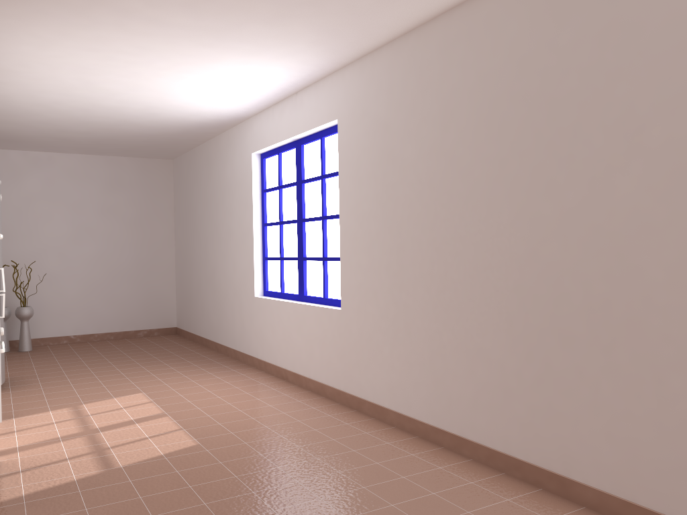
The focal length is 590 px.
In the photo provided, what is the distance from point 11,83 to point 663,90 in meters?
4.51

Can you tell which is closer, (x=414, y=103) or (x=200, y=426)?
(x=414, y=103)

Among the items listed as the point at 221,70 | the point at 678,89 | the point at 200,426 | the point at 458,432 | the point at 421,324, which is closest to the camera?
the point at 678,89

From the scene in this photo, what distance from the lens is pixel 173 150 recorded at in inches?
305

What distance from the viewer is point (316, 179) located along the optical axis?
4975mm

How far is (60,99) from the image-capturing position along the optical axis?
5109 millimetres

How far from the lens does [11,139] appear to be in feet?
22.4

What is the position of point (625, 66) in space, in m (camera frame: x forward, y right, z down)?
(2.43, 1.15, -0.78)

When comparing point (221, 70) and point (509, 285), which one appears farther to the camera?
point (221, 70)

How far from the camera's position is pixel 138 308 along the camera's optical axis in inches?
326

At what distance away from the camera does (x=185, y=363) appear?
626 cm

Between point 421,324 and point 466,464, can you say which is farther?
point 421,324

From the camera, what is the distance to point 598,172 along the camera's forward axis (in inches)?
100

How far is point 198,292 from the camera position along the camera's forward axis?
7572 millimetres

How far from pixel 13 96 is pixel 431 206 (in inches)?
147

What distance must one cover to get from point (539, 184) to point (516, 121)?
1.16ft

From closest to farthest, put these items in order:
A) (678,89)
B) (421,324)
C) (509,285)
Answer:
(678,89), (509,285), (421,324)

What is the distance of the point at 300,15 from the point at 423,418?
249cm

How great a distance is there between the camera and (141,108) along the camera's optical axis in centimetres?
550

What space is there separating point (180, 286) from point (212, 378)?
3138mm

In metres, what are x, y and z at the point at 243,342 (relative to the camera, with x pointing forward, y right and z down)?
(6.24, -1.05, 0.89)

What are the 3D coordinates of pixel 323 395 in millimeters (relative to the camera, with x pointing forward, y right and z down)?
(4719, -157, 1099)

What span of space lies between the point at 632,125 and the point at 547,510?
1.68 meters
